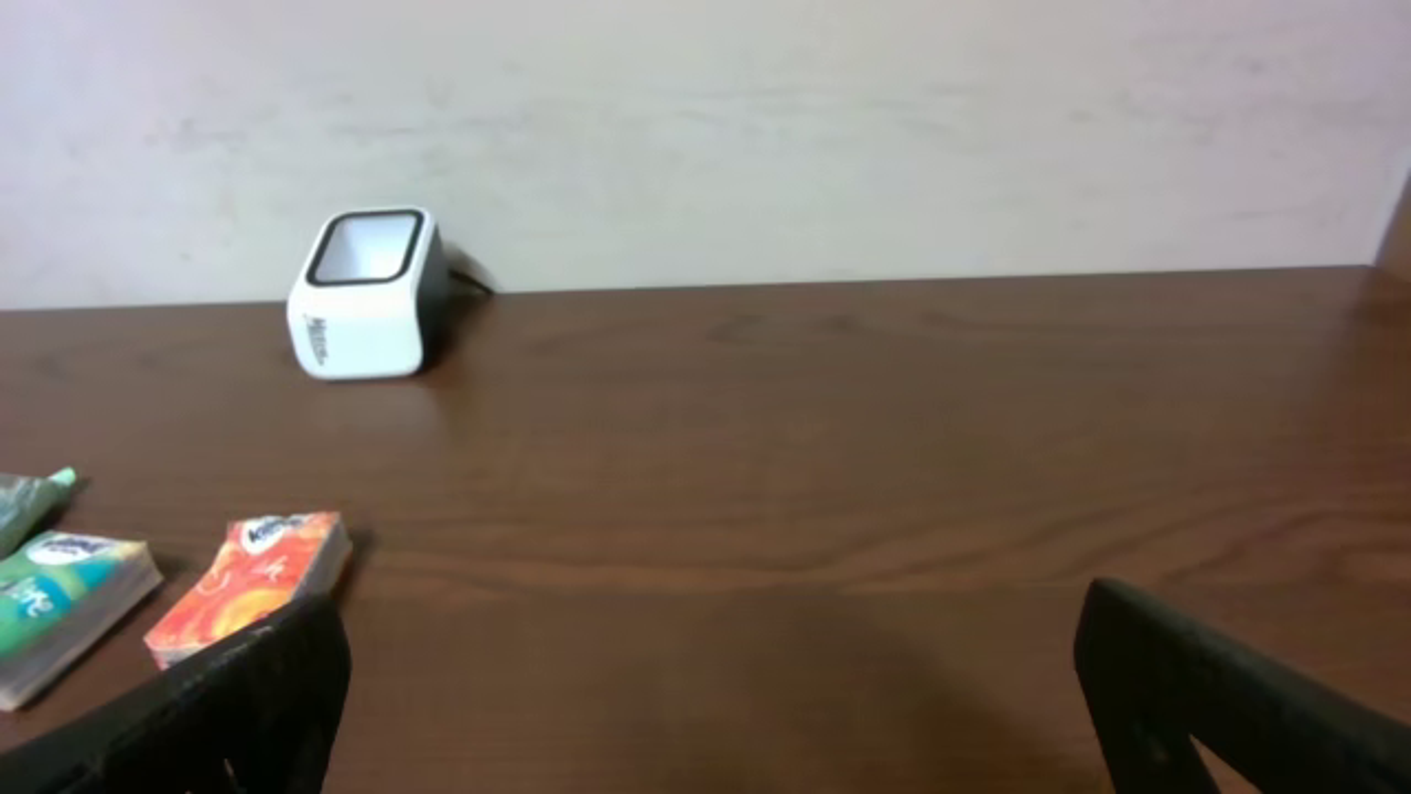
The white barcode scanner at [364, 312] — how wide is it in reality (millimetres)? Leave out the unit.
102

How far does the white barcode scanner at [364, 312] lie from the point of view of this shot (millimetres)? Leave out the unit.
471

